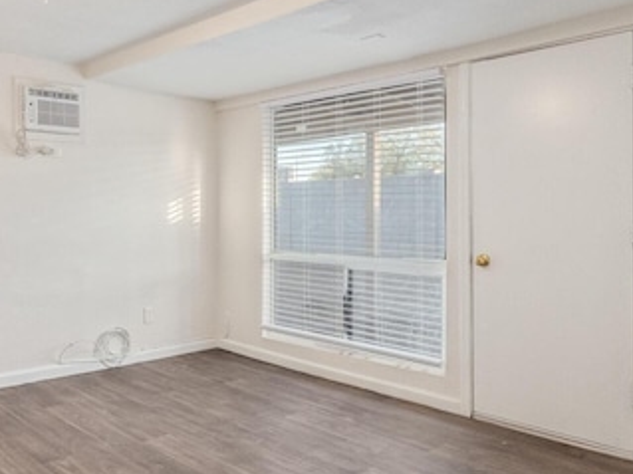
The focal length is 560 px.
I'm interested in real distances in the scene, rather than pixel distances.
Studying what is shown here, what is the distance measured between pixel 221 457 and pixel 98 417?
0.90 metres

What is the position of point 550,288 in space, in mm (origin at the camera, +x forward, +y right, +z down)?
(3363, 1220, 275)

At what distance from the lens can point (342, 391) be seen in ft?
13.1

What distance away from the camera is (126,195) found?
4.31m

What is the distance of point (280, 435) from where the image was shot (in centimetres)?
312

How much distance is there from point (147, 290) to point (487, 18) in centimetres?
309

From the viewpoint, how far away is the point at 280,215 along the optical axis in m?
4.72

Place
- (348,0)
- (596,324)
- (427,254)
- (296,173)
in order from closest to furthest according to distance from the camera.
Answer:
(348,0)
(596,324)
(427,254)
(296,173)

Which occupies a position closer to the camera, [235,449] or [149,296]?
[235,449]

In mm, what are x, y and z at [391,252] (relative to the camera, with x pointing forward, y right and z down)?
(4045, 479, 106)

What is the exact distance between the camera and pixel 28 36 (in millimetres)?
3242

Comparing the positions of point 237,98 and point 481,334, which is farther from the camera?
point 237,98

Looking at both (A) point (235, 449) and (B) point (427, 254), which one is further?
(B) point (427, 254)

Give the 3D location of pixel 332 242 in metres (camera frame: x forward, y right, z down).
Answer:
(4.37, 0.09, 0.04)

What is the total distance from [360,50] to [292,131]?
118 cm

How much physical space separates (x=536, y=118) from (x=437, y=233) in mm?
887

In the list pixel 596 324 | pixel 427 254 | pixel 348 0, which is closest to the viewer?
pixel 348 0

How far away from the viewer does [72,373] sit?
156 inches

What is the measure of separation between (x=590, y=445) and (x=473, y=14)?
2274mm

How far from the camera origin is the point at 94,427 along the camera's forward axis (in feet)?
9.86

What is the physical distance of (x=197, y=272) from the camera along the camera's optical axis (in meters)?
4.91

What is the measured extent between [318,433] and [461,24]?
91.5 inches

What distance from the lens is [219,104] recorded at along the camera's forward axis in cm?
499
